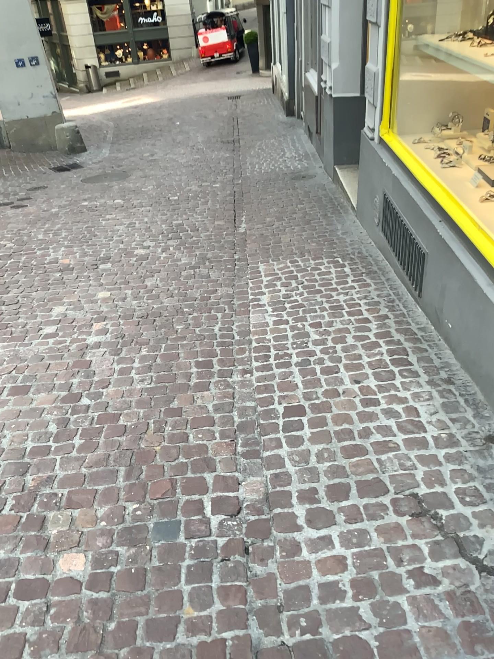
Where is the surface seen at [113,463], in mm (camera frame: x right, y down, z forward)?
(-552, 587, 2277)

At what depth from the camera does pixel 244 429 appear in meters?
2.44

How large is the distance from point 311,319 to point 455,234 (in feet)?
3.27

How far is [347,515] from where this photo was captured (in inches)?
76.1

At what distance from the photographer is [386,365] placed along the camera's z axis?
277 cm

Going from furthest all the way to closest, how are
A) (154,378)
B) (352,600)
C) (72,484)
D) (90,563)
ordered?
1. (154,378)
2. (72,484)
3. (90,563)
4. (352,600)

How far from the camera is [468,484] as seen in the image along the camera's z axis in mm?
1979

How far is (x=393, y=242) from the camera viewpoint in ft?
12.4

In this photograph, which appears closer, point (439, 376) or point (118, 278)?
point (439, 376)

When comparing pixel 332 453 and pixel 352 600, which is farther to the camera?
pixel 332 453

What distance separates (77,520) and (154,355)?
124 cm

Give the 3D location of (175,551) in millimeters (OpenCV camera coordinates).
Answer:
(-240, 773, 1851)

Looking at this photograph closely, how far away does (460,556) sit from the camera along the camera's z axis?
67.5 inches

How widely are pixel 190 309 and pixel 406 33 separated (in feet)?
8.13

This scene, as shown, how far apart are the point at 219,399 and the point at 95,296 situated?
1.71m

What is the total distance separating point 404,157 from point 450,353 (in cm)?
150

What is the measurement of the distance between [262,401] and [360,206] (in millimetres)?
2657

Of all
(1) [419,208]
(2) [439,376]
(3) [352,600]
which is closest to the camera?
(3) [352,600]

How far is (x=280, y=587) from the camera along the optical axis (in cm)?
170

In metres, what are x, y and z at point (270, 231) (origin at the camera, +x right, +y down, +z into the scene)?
(0.22, -0.82, 4.94)

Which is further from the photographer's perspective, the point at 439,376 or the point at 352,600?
the point at 439,376

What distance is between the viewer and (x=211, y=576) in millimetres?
1754

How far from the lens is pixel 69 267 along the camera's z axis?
14.9ft
